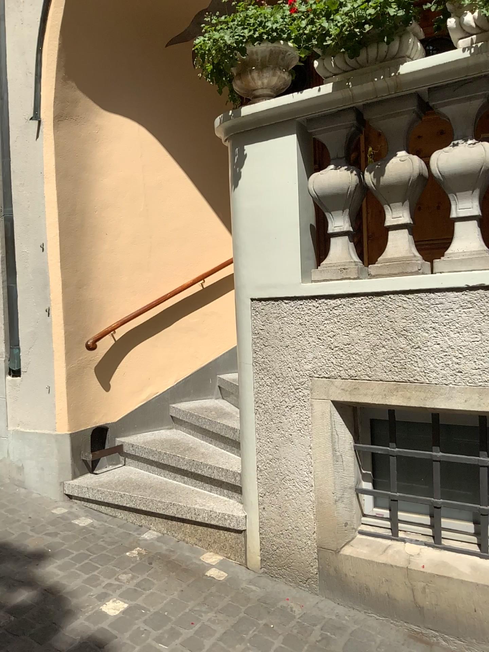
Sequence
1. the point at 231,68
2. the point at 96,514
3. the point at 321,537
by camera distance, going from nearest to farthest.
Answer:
1. the point at 321,537
2. the point at 231,68
3. the point at 96,514

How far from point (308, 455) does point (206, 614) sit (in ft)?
2.69

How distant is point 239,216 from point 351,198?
58 centimetres

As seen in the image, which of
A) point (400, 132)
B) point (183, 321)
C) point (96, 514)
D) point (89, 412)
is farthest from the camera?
point (183, 321)

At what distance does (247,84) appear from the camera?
8.89 feet

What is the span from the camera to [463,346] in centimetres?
220

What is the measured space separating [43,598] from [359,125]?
8.40 feet

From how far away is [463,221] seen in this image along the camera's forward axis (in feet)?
7.39

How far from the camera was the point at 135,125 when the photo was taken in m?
3.89

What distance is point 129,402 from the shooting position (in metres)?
3.89

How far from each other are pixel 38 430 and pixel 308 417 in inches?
77.5

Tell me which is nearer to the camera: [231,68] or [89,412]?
[231,68]

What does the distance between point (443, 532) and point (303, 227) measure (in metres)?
1.52

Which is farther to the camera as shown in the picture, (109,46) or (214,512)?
(109,46)

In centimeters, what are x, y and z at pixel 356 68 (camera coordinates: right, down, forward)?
(49, -112, 238)

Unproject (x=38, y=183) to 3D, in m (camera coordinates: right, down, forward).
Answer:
(-1.34, -0.91, 3.51)

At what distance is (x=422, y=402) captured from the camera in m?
2.31

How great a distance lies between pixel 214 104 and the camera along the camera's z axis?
13.9 ft

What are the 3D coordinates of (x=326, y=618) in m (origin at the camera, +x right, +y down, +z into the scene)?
(0.36, 1.30, 2.40)

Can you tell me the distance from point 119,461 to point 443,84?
3.00m

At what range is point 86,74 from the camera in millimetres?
3645

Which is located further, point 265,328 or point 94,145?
point 94,145

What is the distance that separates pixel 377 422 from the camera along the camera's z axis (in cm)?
264
